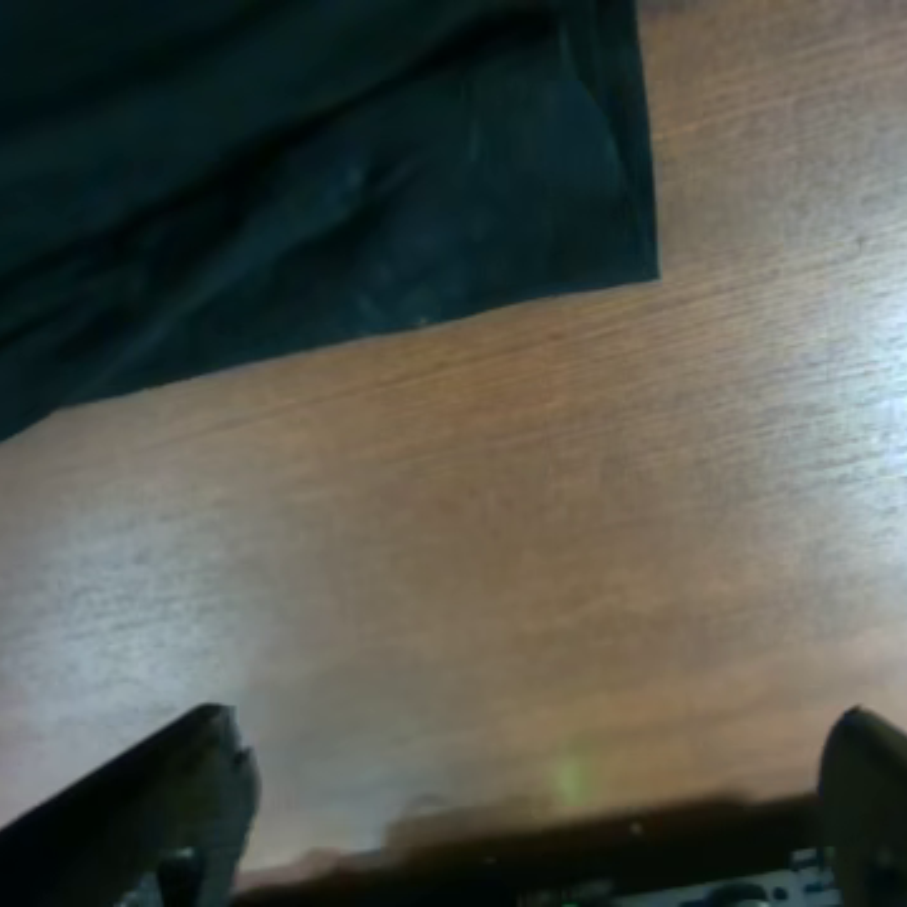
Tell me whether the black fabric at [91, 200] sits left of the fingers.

yep

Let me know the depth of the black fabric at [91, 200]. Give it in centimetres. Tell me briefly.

The black fabric at [91, 200] has a depth from the camera of 21.9 cm.

